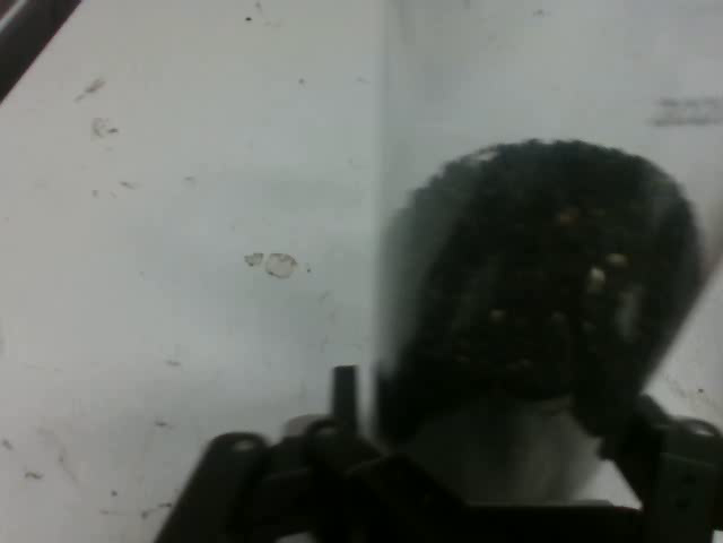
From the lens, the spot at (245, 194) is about 29 centimeters away.
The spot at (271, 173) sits 30 centimeters from the camera.
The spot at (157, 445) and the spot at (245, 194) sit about 12 centimeters from each other.
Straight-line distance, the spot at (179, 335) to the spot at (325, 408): 6 centimeters.
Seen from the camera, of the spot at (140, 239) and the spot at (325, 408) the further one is the spot at (140, 239).
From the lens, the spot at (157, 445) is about 21 centimeters away.
